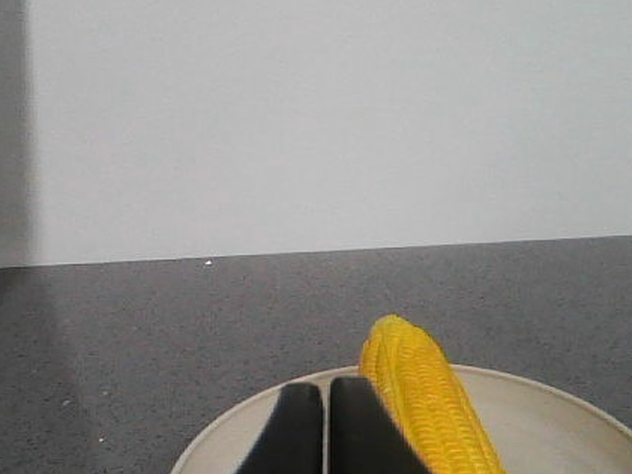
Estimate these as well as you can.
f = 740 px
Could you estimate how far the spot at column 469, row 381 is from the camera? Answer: Approximately 37.2 cm.
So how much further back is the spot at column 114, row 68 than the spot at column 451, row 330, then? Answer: About 13.3 cm.
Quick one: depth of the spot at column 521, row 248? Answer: It's about 63.3 cm away.
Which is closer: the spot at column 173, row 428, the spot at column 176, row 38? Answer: The spot at column 173, row 428 is in front.
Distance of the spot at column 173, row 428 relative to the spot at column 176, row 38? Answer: ~35.2 cm
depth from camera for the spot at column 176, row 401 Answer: That's 41.7 cm.
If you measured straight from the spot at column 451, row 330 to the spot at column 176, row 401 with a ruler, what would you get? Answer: approx 18.5 cm
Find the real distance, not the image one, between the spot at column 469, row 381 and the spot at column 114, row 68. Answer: Looks like 40.9 cm.
